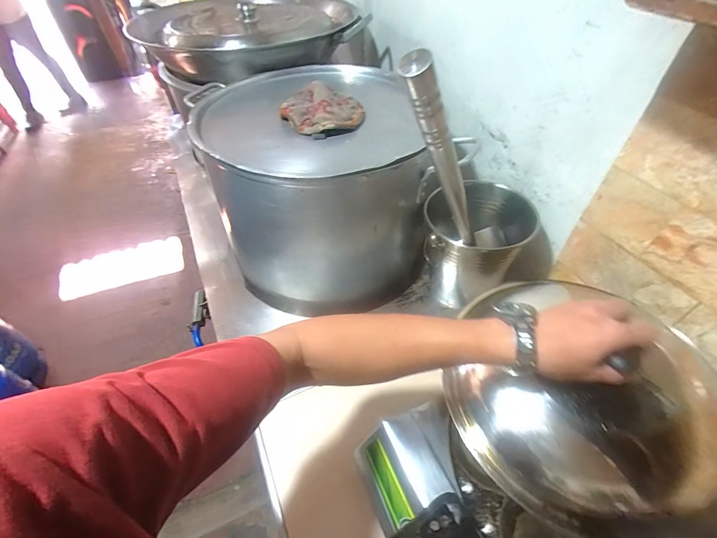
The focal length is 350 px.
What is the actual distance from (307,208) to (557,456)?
0.47 m

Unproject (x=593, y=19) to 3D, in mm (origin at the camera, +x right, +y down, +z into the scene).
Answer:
(337, -357, 505)

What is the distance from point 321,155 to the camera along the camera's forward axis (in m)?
0.59

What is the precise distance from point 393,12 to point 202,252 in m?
0.96

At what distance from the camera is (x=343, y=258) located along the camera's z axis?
27.65 inches

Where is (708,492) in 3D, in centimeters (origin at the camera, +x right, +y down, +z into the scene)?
(34.5, 22.0, 34.7)

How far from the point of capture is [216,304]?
0.79 m

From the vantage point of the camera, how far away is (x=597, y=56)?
1.706 feet

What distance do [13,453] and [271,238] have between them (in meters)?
0.51

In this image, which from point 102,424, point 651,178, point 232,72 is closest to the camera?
point 102,424

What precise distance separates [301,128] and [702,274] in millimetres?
627

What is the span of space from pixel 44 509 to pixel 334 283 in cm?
59.5

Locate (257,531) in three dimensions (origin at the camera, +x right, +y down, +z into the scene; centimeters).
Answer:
(-34.1, 88.4, 118.3)

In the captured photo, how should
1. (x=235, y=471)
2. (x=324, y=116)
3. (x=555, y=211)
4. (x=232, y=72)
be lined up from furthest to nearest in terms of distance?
(x=235, y=471) → (x=232, y=72) → (x=555, y=211) → (x=324, y=116)

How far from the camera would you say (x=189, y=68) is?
87.8cm

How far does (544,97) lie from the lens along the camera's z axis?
616 mm

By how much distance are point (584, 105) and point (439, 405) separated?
51.7 cm

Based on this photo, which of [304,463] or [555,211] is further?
[555,211]

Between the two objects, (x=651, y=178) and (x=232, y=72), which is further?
(x=232, y=72)

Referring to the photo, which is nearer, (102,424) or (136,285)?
(102,424)

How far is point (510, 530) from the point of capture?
36.1 cm

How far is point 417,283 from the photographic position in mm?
785

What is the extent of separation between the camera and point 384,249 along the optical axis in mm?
713
